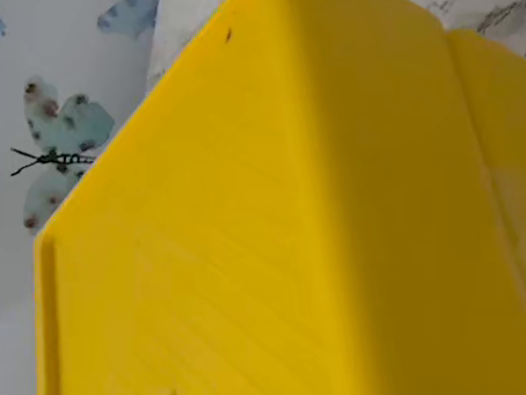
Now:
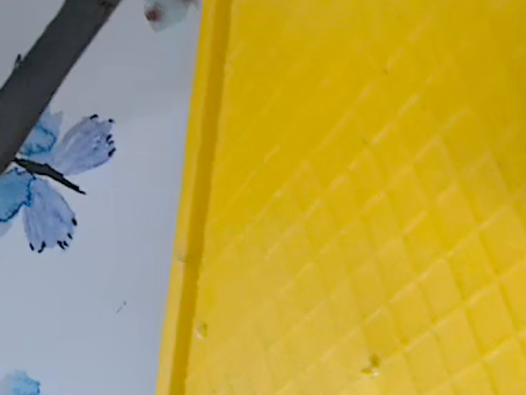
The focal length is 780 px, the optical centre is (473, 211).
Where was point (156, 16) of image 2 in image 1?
[32, 224]
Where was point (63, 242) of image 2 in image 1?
out of view
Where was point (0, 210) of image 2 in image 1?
out of view
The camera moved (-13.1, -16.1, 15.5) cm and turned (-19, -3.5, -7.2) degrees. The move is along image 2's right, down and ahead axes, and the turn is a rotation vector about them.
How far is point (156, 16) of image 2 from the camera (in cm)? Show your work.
Same point in image 1: (32, 224)
Lens distortion: small, but non-square pixels can throw off triangulation
Depth by eye ≈ 61.8 cm
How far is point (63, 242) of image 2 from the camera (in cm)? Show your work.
Same point in image 1: out of view, so can't triangulate
Depth by eye ≈ 61.7 cm
